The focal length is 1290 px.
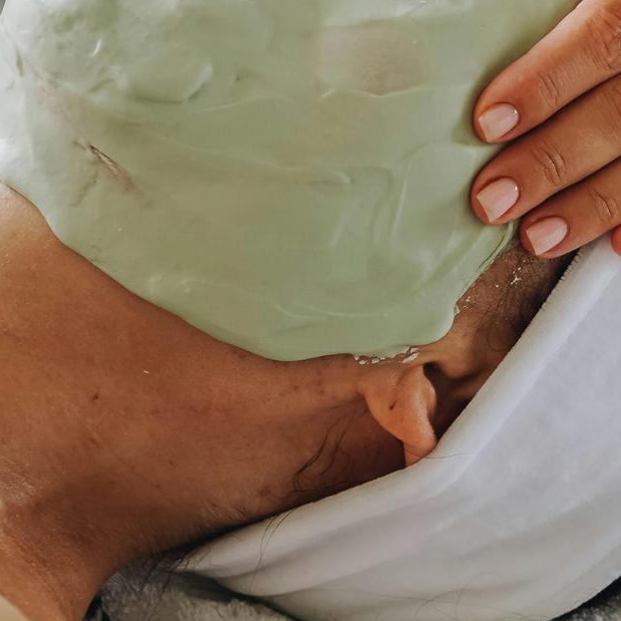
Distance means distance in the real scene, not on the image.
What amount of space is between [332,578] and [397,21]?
18.1 inches

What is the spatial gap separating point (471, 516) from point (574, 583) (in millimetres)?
140

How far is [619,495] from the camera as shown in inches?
41.6

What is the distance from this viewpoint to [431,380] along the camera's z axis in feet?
3.26

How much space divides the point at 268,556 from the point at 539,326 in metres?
0.29

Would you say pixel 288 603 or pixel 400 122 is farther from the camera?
pixel 288 603

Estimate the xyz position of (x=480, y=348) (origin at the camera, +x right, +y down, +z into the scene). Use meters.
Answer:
(0.13, 0.03, 0.98)

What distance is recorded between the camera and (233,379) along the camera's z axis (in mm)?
934

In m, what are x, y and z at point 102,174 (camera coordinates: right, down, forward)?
(-0.14, -0.09, 0.88)

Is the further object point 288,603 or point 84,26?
point 288,603

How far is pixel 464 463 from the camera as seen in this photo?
3.19 feet

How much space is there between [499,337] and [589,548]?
217mm

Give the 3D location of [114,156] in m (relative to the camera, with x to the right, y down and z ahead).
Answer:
(-0.13, -0.10, 0.88)

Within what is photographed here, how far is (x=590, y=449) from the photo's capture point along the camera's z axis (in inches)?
40.3

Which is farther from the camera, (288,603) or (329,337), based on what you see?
(288,603)

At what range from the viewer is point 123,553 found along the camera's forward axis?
1046 millimetres

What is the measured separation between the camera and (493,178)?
0.88 m

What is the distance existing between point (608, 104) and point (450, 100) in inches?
4.5

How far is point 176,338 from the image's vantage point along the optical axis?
915 millimetres

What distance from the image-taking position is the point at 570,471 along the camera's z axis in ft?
3.38

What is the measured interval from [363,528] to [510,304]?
216mm
